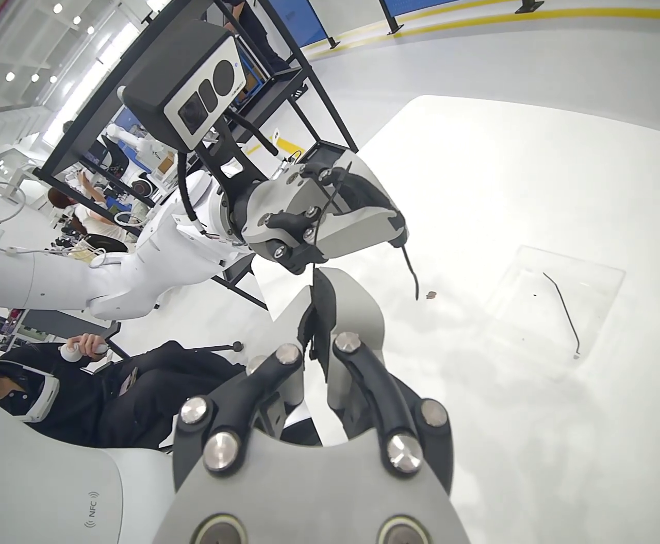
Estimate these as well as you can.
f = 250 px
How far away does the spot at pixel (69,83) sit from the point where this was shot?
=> 369.4 centimeters.
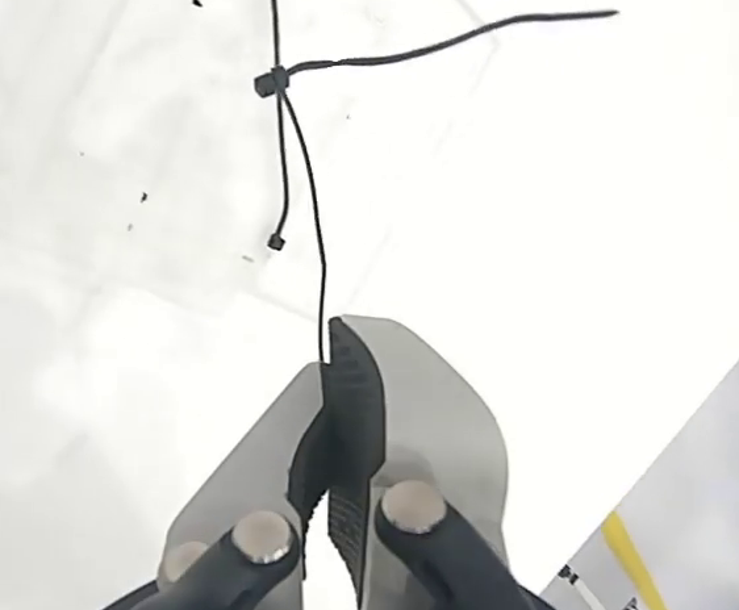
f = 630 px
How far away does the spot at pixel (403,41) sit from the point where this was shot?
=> 22.0 centimeters.
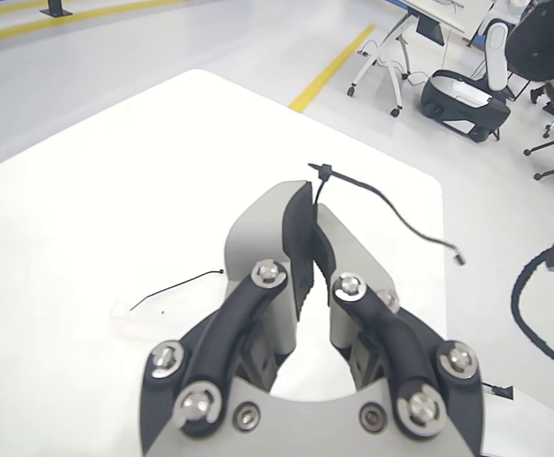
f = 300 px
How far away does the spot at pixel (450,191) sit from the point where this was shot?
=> 176.5 centimeters.
